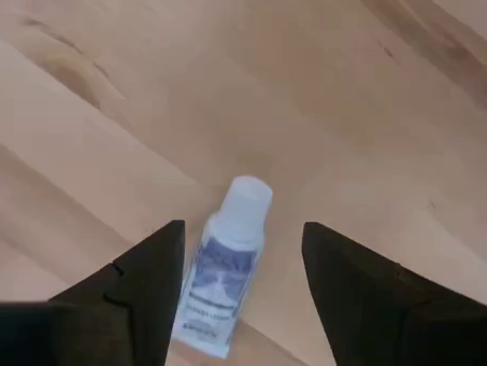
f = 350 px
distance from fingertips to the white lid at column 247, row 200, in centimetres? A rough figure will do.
3 cm
